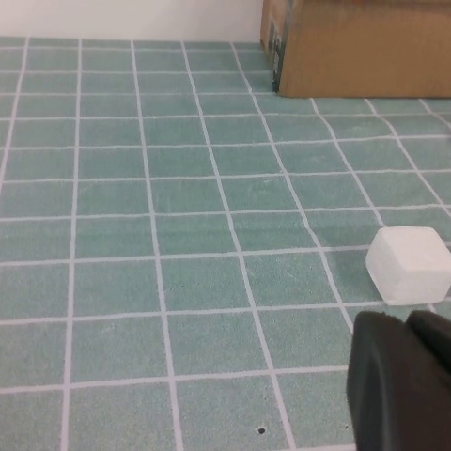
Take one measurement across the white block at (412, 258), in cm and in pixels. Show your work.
Physical size ≈ 4.2 cm
Opposite edges: (412, 226), (412, 304)
Size in pixels = 304 − 226 = 78 px
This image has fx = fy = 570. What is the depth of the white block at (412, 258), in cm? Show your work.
Depth = focal length × physical size / size in pixels = 570 × 4.2 / 78 = 30.7 cm
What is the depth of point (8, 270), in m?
0.315
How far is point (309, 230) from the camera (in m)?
0.346
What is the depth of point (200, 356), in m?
0.276
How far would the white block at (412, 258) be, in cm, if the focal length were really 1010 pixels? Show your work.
Depth = focal length × physical size / size in pixels = 1010 × 4.2 / 78 = 54.4 cm
